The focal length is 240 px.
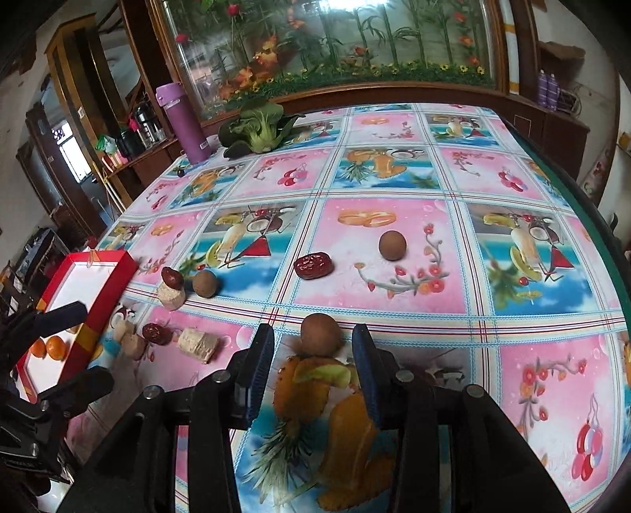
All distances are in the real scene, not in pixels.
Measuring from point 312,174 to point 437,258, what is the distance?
197 millimetres

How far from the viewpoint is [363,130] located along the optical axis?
0.380m

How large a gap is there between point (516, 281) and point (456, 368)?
89 millimetres

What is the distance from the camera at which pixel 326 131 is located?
41.3 centimetres

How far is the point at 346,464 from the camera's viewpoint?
9.5cm

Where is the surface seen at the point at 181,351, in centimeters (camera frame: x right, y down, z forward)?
(-10.4, 6.7, 16.4)

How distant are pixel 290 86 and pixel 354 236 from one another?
1266 mm

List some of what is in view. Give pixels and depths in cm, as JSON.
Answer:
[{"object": "round brown fruit", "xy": [320, 336], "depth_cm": 12.9}, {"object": "worktop", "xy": [434, 276], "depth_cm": 16.1}]

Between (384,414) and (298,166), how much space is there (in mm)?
327

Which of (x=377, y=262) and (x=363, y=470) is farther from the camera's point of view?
(x=377, y=262)

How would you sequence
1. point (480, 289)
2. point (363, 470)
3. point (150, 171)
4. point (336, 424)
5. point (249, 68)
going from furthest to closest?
point (150, 171), point (249, 68), point (480, 289), point (336, 424), point (363, 470)

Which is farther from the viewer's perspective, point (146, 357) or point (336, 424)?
point (146, 357)

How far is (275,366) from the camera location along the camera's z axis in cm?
14.4

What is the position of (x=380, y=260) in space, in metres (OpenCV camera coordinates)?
(0.052, -0.005, 0.182)

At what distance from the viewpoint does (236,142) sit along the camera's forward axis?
390 millimetres

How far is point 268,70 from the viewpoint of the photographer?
966mm

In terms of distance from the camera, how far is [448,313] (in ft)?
0.459

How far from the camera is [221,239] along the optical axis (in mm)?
251
